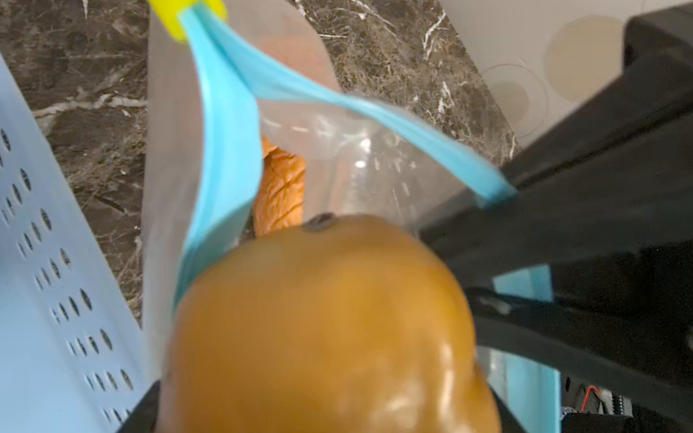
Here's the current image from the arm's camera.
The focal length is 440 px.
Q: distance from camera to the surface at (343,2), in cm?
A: 39.7 centimeters
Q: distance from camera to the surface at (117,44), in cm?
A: 24.3 centimeters
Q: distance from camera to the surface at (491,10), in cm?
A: 56.4 centimeters
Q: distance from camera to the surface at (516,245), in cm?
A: 9.2 centimeters
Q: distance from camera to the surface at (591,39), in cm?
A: 52.7 centimeters
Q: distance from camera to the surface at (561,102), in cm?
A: 58.3 centimeters
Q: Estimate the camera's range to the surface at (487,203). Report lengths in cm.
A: 9.8 centimeters
